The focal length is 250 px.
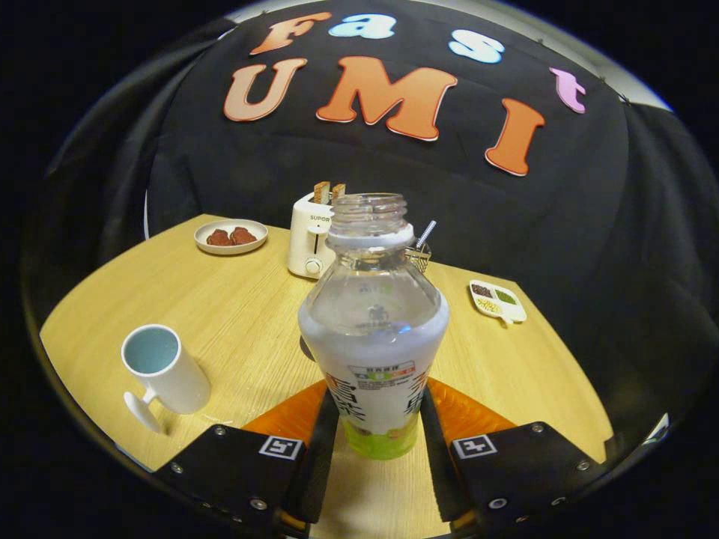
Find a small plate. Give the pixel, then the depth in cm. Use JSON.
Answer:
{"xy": [231, 237], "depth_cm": 57.0}

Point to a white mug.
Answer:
(165, 369)

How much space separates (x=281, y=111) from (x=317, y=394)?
2.615 feet

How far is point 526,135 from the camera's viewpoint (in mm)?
476

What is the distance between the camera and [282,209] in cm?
72.7

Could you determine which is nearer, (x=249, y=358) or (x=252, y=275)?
(x=249, y=358)

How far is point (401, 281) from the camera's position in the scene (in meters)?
0.086

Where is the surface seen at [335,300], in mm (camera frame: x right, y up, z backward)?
(-9, -12, -86)

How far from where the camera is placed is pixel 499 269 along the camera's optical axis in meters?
0.697

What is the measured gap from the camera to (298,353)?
29.3 centimetres

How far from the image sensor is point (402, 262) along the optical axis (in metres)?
0.089

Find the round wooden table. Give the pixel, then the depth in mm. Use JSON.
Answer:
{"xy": [224, 308], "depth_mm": 351}

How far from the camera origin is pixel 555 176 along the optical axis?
1.691 ft

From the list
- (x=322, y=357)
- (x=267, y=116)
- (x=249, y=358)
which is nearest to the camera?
(x=322, y=357)

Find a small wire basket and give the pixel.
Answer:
(419, 256)

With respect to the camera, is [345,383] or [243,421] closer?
[345,383]

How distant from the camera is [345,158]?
24.23 inches

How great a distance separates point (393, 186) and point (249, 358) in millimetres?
582

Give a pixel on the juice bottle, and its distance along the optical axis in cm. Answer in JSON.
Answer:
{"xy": [374, 329], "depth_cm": 7.7}

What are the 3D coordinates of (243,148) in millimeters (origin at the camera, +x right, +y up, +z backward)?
(-384, 451, -642)

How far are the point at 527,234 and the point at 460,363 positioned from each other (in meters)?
0.556

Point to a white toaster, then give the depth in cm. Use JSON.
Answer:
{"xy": [309, 243], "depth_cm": 44.2}

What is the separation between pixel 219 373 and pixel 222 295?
0.618ft
